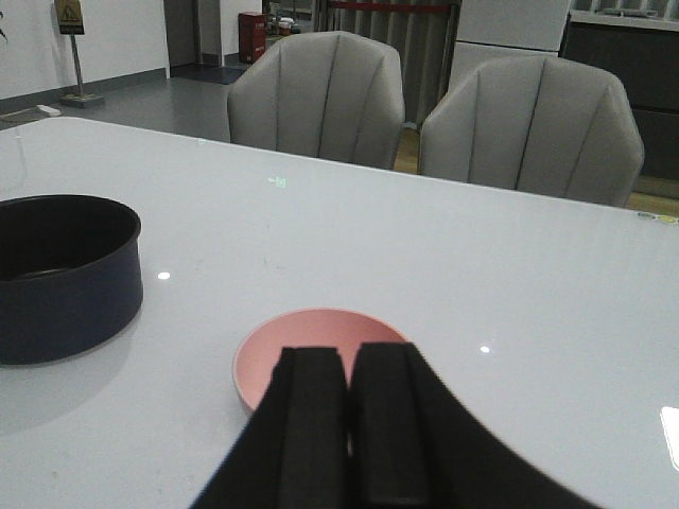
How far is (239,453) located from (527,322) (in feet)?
1.634

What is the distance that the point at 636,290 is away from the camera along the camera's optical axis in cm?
60.6

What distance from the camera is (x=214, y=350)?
46.6cm

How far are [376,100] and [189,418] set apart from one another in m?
1.042

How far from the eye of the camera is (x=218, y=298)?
0.538m

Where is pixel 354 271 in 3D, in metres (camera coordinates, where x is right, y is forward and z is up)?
(0.013, 0.606, -0.034)

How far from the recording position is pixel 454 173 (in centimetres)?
125.8

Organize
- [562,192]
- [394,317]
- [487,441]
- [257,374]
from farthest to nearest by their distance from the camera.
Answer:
[562,192] → [394,317] → [257,374] → [487,441]

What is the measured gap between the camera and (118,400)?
40.8 cm

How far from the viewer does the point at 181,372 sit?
438 mm

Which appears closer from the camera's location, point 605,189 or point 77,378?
point 77,378

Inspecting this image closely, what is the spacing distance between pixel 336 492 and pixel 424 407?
2.4cm

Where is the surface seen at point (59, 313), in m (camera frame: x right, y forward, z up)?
(-0.229, 0.423, -0.057)

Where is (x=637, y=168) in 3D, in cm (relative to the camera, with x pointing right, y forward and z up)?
(61.2, 109.3, 15.7)

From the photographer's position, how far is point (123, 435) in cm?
37.9

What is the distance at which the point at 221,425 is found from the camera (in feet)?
1.285

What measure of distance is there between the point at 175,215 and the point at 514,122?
0.869m

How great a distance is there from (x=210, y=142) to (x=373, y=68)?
1.703 ft

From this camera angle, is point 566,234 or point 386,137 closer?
point 566,234

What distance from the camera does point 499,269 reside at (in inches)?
24.83

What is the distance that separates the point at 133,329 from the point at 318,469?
0.447 metres

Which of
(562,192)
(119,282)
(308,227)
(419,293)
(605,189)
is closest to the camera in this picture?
(119,282)

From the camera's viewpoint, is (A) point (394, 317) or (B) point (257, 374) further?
(A) point (394, 317)
